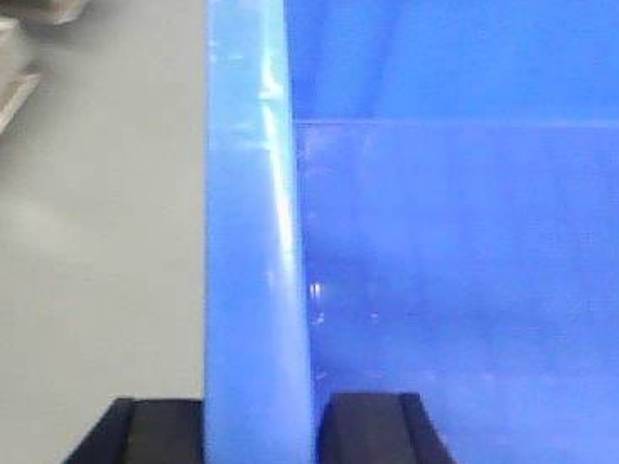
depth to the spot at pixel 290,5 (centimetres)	29
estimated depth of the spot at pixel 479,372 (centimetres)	30
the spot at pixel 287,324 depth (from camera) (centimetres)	12
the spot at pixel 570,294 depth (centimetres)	33
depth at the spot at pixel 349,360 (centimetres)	30
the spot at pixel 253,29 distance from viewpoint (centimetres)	15
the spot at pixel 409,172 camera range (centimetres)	38
